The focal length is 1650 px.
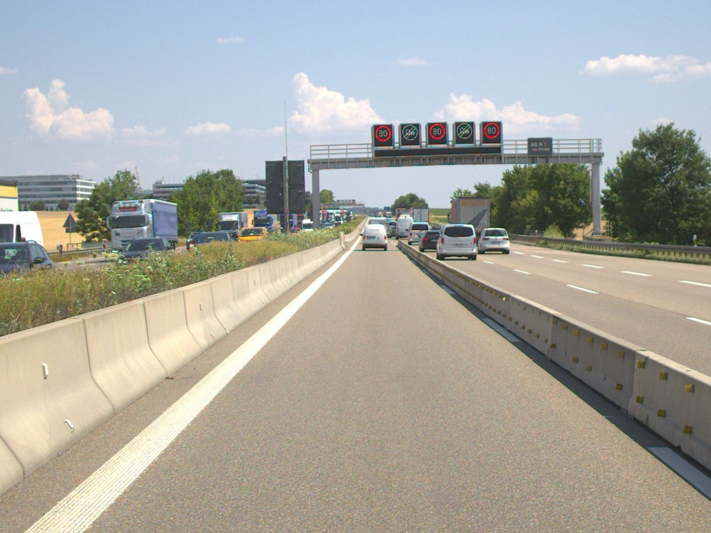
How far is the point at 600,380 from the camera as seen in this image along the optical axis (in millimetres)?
16164

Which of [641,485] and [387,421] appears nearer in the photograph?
[641,485]

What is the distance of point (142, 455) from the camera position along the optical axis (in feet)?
37.1

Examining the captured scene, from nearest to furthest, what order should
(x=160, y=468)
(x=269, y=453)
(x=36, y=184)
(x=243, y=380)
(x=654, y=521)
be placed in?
(x=654, y=521) → (x=160, y=468) → (x=269, y=453) → (x=243, y=380) → (x=36, y=184)

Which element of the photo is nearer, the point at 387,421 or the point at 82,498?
the point at 82,498

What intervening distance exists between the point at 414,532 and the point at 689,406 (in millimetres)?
3698

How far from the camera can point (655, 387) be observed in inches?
512

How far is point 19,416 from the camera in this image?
10.4 metres

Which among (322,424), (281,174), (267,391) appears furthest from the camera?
(281,174)

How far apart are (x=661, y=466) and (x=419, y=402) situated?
4.16 metres

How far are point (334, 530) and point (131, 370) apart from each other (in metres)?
6.72

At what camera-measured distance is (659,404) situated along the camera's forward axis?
12908mm

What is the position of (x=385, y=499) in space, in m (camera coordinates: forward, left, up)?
(9.47, -0.17, -1.32)

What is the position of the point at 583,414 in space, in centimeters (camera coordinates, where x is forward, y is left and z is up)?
(1385, -192, -124)

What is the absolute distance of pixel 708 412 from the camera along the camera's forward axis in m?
10.9

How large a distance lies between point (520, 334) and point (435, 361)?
5.57 metres

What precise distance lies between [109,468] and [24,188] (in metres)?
56.4

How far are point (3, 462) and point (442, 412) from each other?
5.23 metres

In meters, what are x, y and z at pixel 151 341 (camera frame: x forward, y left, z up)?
(16.44, 2.03, -0.74)

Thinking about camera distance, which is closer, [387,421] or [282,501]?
[282,501]

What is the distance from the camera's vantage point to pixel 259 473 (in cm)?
1050

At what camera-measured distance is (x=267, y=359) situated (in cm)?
1975

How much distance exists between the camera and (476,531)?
28.1 ft
